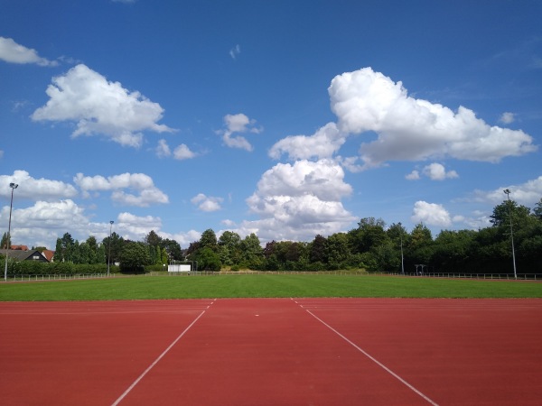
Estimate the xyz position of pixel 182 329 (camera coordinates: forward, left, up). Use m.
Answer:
(15.54, 3.16, -4.55)

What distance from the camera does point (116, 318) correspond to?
61.5ft

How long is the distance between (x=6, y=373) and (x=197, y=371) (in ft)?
13.2

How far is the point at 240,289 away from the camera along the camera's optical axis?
39.2m

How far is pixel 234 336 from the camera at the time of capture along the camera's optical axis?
45.9ft

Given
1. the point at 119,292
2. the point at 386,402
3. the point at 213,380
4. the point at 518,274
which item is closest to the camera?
the point at 386,402

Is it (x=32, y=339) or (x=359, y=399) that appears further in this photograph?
(x=32, y=339)

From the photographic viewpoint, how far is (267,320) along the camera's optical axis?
18016 mm

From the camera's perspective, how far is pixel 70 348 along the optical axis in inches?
475

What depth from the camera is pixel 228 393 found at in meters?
7.79

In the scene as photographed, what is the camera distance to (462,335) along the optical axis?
14211mm

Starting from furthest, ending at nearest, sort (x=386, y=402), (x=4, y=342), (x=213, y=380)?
(x=4, y=342) > (x=213, y=380) > (x=386, y=402)

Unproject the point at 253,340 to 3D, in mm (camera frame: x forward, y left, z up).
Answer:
(13281, 540, -4224)

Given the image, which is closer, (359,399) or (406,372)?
(359,399)

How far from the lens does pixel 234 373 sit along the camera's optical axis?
9.28 meters

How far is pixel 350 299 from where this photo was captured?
28531 millimetres

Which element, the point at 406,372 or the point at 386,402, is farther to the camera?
the point at 406,372

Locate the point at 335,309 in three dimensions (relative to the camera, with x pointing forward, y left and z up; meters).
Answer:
(22.28, -3.32, -5.51)

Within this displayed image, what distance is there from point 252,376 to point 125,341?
5837 mm

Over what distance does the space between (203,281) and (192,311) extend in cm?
3565

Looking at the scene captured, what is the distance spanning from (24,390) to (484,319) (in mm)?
16971

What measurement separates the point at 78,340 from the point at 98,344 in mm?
1053

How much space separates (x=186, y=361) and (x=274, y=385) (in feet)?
9.80
